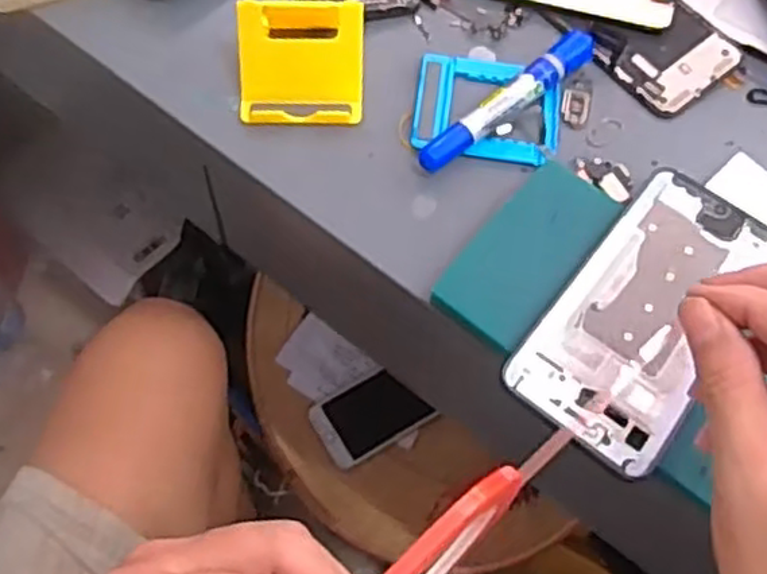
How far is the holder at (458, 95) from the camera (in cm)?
49.6
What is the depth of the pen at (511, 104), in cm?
48.9
